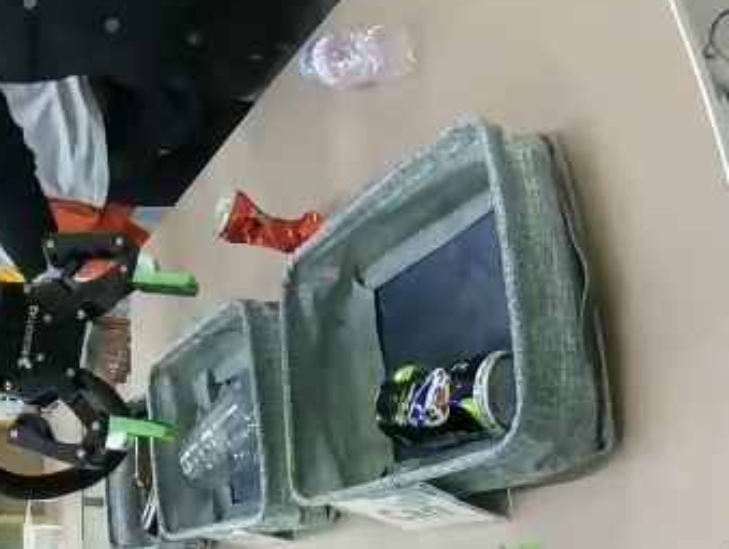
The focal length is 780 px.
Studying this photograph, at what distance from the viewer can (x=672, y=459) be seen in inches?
16.61

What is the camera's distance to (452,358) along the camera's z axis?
23.43 inches

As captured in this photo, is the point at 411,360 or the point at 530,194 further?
the point at 411,360

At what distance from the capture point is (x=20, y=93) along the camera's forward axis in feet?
4.290

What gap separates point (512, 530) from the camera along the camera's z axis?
0.521 m

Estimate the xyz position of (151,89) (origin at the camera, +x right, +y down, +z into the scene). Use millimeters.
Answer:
(-412, -374, 1480)

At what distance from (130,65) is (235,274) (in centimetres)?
30.7

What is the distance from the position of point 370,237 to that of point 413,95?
142mm

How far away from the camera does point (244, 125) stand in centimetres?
103.1

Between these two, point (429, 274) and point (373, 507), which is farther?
point (429, 274)

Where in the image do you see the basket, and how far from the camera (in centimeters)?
[523,246], 45.9 centimeters

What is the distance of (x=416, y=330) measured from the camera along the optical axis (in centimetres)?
64.1

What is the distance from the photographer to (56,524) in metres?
2.557

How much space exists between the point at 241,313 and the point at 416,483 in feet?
0.979

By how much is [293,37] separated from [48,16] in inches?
12.51

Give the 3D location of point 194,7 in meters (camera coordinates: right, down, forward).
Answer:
(-0.202, -0.335, 0.915)

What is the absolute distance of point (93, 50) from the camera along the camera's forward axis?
90.0 cm

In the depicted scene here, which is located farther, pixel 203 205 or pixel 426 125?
pixel 203 205
